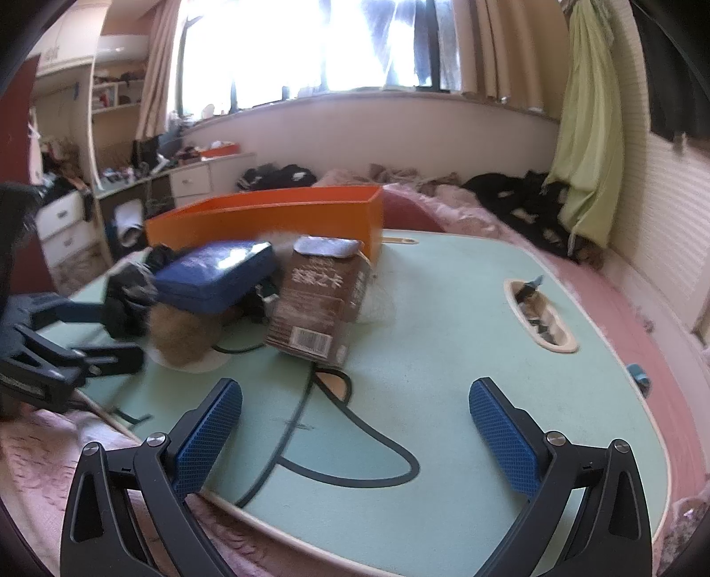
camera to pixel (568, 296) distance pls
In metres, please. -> 0.206 m.
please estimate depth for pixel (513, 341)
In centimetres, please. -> 16.0 cm.
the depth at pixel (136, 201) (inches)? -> 52.2 in.
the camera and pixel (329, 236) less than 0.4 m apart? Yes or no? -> Yes.
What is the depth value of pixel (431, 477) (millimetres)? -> 89 mm.
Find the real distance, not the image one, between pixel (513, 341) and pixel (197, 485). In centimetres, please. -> 18.6 cm.
